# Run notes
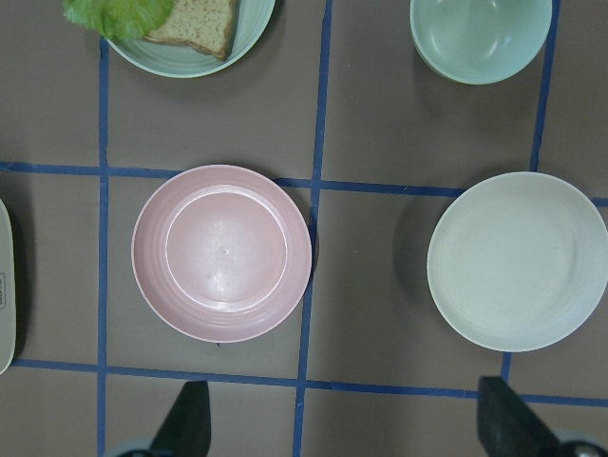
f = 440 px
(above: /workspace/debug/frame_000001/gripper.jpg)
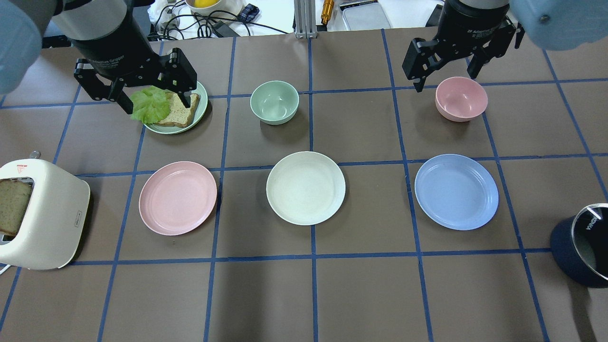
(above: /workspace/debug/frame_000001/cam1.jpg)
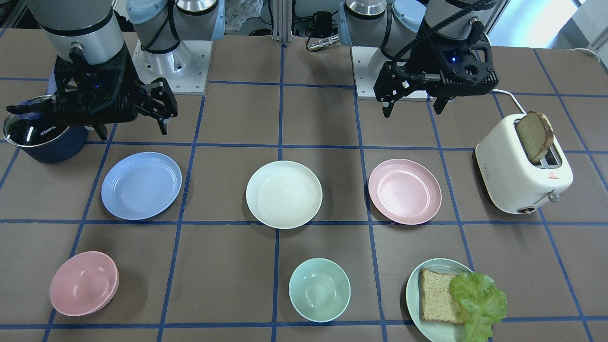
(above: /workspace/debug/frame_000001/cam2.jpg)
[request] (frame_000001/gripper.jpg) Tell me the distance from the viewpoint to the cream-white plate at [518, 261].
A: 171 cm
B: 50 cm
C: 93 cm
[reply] B: 50 cm
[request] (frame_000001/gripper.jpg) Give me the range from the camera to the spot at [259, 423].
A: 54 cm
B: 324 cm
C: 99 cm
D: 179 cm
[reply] A: 54 cm
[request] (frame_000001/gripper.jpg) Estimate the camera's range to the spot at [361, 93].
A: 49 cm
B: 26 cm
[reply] A: 49 cm
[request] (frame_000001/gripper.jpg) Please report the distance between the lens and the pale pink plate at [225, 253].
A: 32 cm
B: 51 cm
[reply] B: 51 cm
